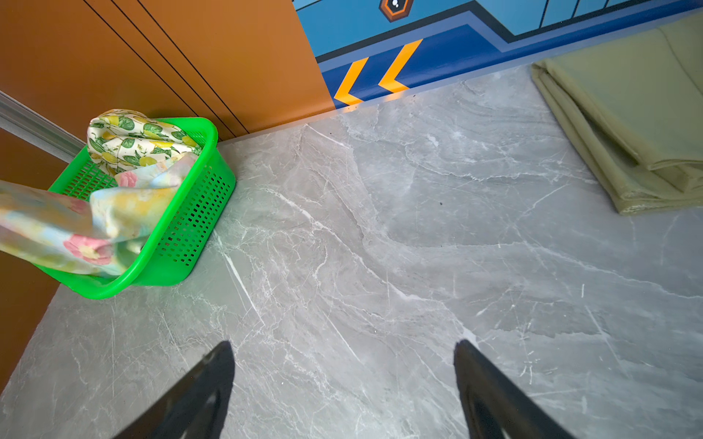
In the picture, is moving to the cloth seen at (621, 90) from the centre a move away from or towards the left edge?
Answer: away from
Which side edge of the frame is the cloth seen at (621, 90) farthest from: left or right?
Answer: left
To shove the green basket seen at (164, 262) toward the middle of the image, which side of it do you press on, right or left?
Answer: left
